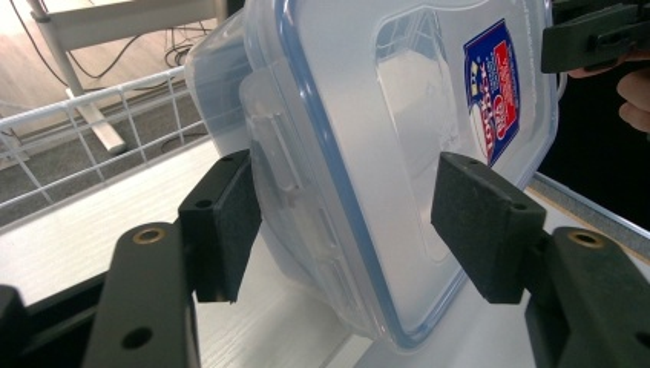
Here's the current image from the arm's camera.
Report the depth value at the container at (384, 154).
Answer:
approx. 13.2 cm
Is the spot at (123, 63) at less than 400 cm from the camera? Yes or no?
Answer:
yes
Depth comparison between the spot at (531, 235) and the spot at (388, 170): which is farther?
Answer:
the spot at (388, 170)
How far away does the spot at (31, 52) sit from the point where this was shot?
Answer:
approx. 165.6 cm
What depth would a depth sensor at the camera report for the spot at (296, 97)?
Answer:
approx. 8.6 cm
